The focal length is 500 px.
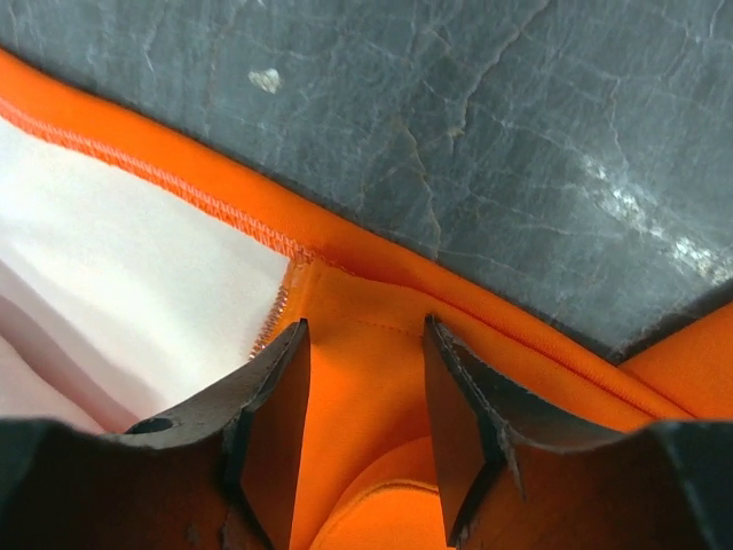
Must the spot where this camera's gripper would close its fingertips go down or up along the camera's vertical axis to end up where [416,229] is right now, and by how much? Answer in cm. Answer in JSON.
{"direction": "up", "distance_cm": 3.1}

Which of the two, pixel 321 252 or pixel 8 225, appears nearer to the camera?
pixel 321 252

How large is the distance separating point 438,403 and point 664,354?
6.6 centimetres

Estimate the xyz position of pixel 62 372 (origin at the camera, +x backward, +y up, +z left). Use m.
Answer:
(-0.203, -0.040, 0.125)

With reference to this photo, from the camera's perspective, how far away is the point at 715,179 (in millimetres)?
121

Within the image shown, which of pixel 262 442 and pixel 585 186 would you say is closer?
pixel 262 442

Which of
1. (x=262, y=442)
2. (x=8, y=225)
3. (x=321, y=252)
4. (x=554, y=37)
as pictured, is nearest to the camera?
(x=262, y=442)

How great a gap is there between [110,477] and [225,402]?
0.152 ft

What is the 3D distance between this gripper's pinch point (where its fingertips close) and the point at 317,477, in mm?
50

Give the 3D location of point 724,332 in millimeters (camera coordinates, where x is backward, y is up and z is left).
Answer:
(-125, -15, -92)

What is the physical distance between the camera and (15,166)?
0.177 m

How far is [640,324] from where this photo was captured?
137 millimetres

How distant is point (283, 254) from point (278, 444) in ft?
0.245

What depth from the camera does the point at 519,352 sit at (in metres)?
0.136

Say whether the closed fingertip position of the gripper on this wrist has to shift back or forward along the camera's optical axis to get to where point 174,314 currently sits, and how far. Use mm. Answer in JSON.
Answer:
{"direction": "forward", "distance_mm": 30}

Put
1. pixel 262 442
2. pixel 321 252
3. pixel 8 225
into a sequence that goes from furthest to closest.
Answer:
pixel 8 225, pixel 321 252, pixel 262 442

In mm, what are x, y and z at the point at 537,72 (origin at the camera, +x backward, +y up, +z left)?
(-126, 52, -44)

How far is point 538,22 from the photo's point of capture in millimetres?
122

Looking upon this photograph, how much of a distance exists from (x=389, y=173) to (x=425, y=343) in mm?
50

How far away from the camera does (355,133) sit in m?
0.143

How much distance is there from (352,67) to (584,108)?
0.206 feet

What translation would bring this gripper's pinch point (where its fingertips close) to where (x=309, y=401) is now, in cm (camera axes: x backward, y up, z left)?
(-0.6, -2.2, 1.8)

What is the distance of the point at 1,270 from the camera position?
0.196m

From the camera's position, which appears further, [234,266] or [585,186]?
[234,266]

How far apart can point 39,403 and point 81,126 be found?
0.107m

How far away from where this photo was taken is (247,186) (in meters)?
0.153

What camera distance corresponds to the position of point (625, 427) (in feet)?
0.426
